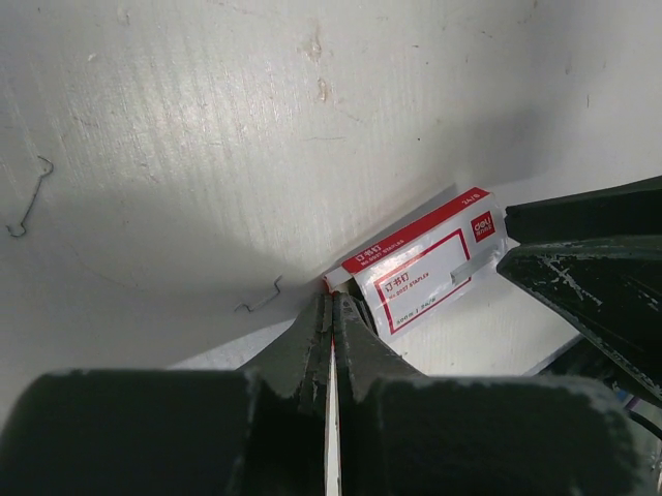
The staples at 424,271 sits 15.5 centimetres from the camera.
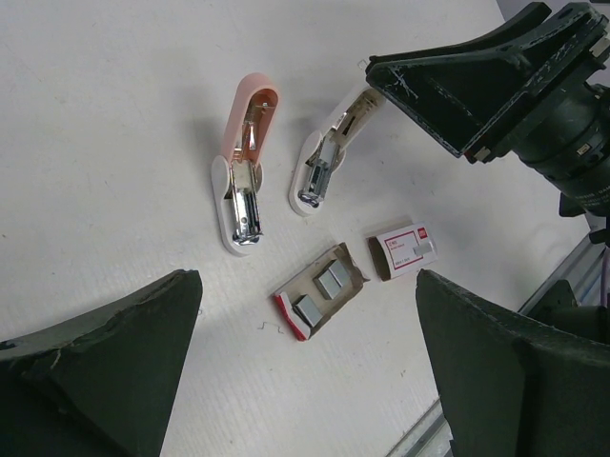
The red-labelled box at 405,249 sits 32.4 centimetres from the camera.
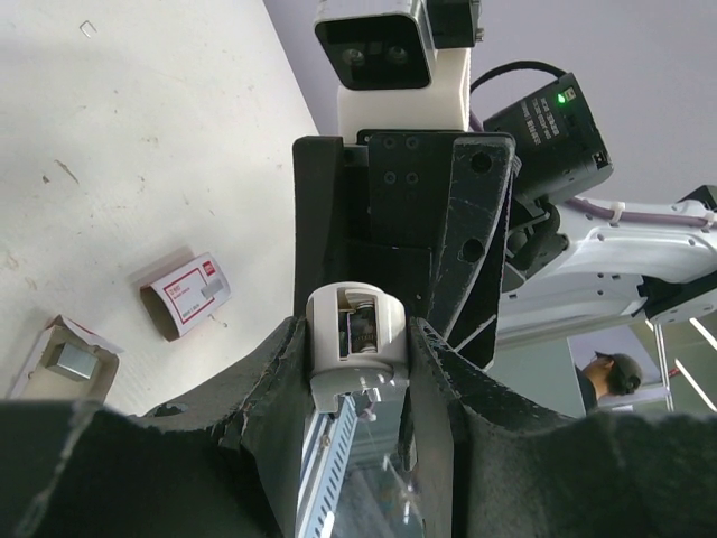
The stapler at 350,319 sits 13.0 centimetres from the camera.
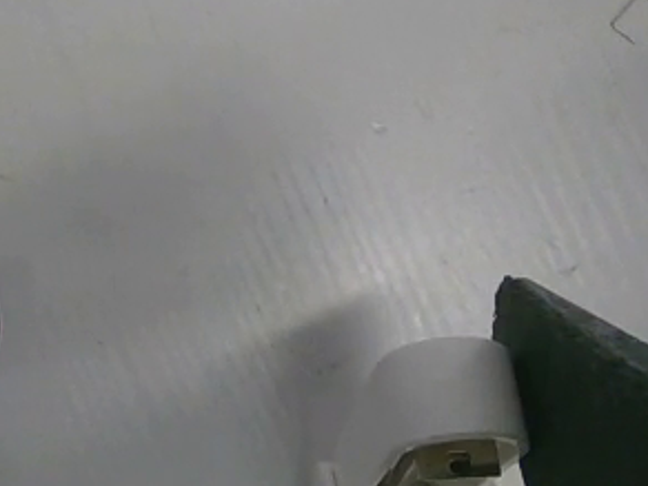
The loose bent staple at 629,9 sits 21.7 centimetres from the camera.
